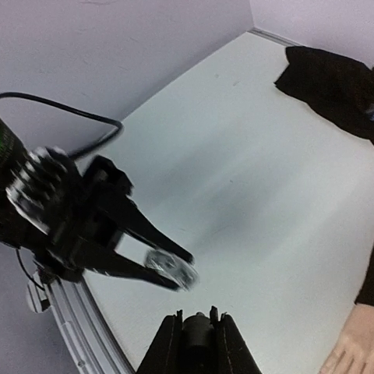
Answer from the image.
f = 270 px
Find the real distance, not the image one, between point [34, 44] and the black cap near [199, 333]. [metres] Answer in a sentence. Point [34, 44] and the black cap near [199, 333] sit about 0.584 metres from each other.
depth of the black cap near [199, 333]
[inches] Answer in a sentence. From the lens, the black cap near [199, 333] is about 3.1 inches away.
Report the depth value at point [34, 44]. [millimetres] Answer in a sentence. The distance between the lens and point [34, 44] is 434 millimetres.
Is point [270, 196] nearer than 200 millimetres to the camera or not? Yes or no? No
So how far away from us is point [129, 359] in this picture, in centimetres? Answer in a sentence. Point [129, 359] sits 36.9 centimetres from the camera.
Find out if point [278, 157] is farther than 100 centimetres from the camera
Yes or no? No
